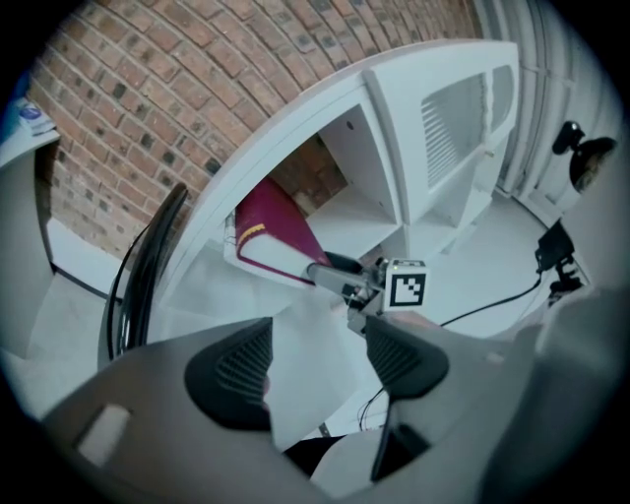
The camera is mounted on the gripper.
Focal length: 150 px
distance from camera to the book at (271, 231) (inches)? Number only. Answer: 6.8
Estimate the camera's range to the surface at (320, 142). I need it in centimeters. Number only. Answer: 40.2
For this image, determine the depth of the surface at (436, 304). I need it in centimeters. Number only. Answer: 70.9
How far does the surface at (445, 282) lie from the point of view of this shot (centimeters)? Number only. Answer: 71.8
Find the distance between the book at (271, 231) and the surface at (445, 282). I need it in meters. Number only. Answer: 1.009
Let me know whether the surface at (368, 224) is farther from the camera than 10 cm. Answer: Yes.
